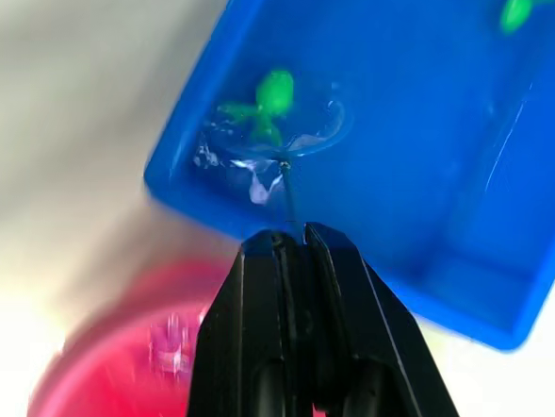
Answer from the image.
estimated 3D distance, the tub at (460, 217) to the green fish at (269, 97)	0.13 m.
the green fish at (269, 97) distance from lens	0.17 m.
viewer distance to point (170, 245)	0.19 m.
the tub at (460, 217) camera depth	0.22 m.
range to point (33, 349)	0.19 m.
